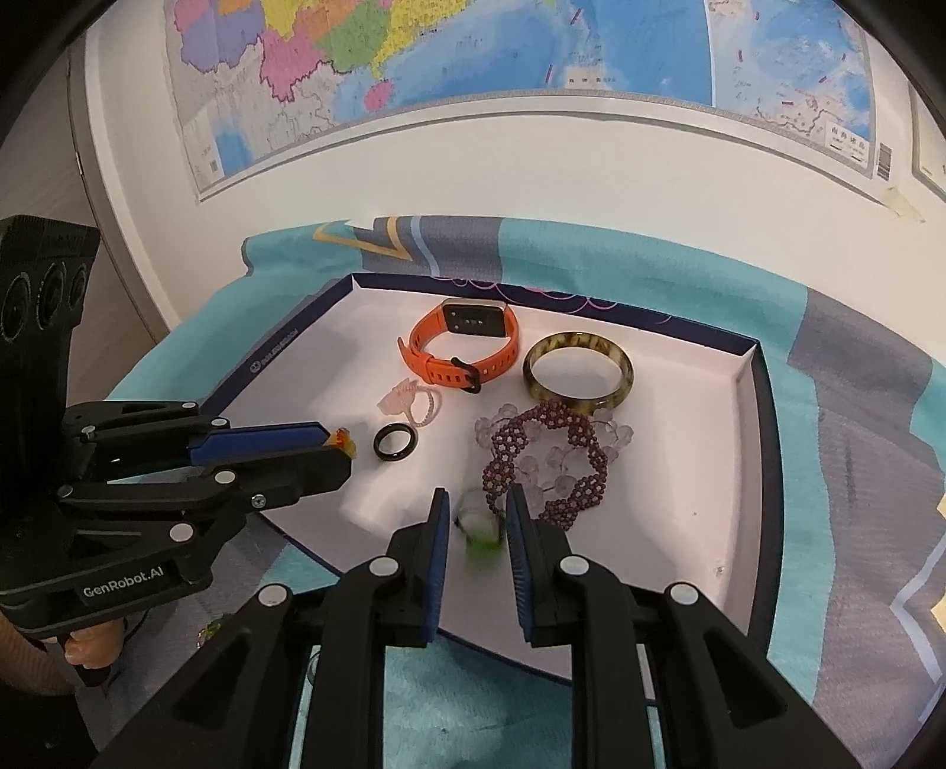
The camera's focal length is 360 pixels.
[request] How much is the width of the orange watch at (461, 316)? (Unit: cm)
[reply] Roughly 6.8 cm
